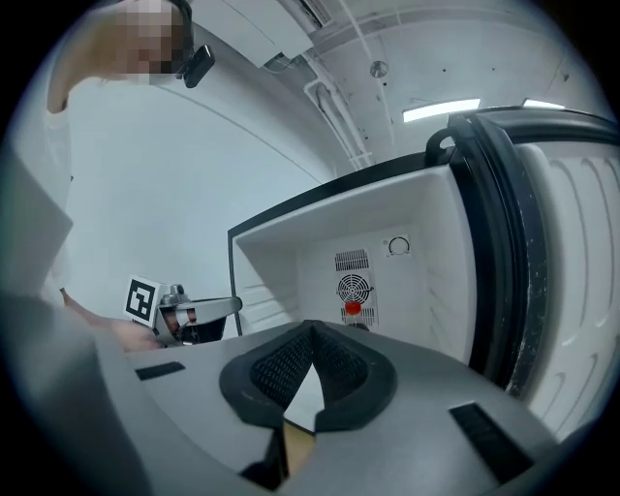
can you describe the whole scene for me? it's a fisheye view from a grey gripper with black textured fingers, facing an open white-lined container with a fan grille and a small red object inside. a person in white is on the left, near another handheld device with a black and white square marker on it. the walls are plain white, and there are pipes and lights on the ceiling above.
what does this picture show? a gripper is pointed into an open, white-lined cooler or mini fridge with a small red object inside, while a person stands off to the left.
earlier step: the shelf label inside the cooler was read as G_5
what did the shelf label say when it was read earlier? the shelf label was read as G_5.
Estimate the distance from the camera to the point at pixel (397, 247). 311 mm
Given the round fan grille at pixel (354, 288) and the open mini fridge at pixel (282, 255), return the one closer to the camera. the round fan grille
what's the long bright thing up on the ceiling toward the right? a ceiling light
